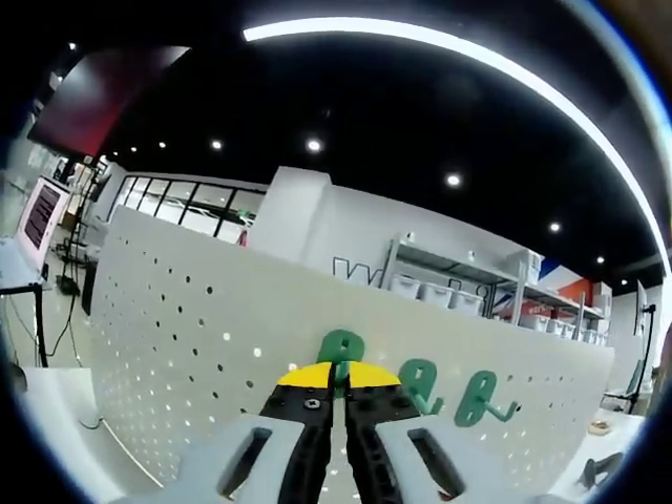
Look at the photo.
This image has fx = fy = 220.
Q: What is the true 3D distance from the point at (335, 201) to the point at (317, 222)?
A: ~0.39 m.
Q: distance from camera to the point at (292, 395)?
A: ~0.08 m.
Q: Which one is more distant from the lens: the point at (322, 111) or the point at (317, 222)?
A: The point at (317, 222).
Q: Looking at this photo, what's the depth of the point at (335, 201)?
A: ~2.83 m.
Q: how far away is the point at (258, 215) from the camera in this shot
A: ~2.58 m.
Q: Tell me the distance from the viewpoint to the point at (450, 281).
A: ~2.49 m.
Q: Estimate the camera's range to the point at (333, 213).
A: ~2.79 m.
